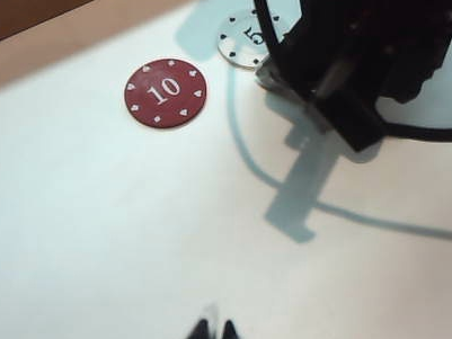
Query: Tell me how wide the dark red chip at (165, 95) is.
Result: about 3.8cm
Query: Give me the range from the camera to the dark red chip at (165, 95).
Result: about 24.3cm
